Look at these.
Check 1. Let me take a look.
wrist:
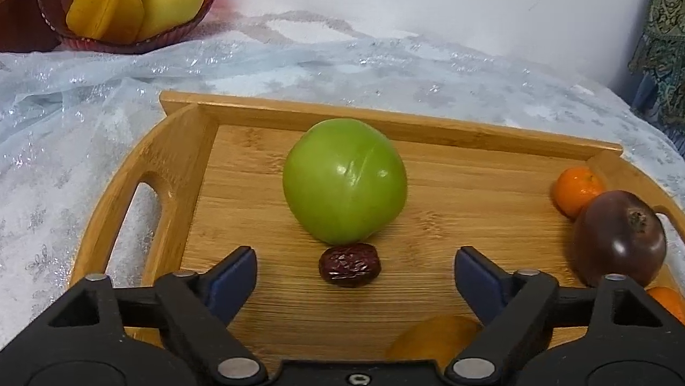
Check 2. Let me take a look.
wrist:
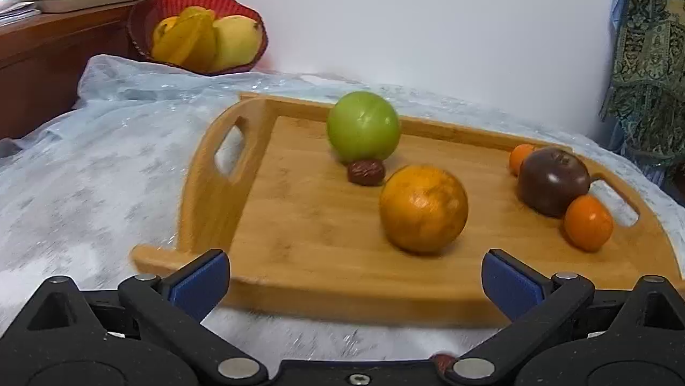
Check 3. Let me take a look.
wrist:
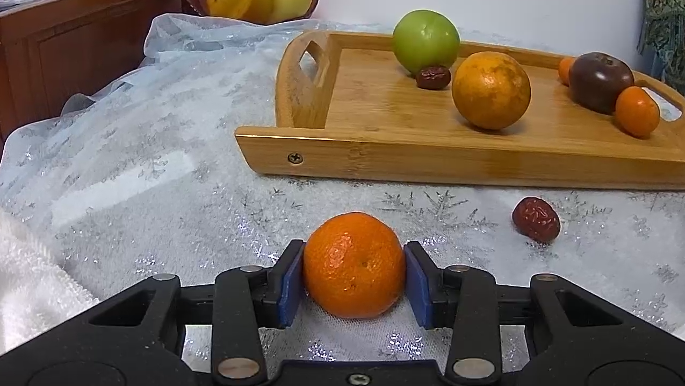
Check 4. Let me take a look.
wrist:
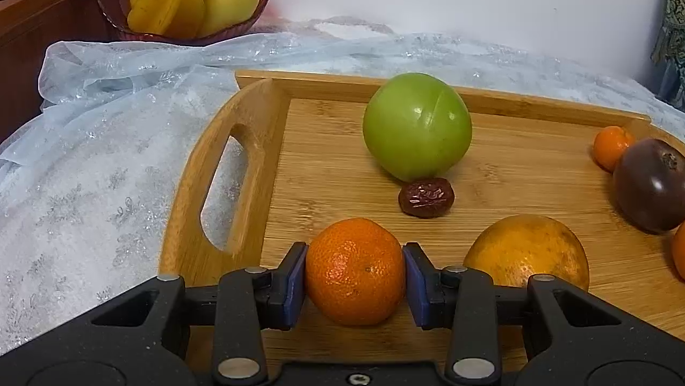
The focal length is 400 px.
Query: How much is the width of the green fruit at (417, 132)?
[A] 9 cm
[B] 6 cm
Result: [B]
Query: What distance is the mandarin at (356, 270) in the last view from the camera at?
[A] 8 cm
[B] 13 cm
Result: [B]
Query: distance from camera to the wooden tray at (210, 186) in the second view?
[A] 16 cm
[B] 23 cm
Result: [B]
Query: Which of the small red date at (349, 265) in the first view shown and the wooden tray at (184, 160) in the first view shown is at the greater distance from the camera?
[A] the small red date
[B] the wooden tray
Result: [B]
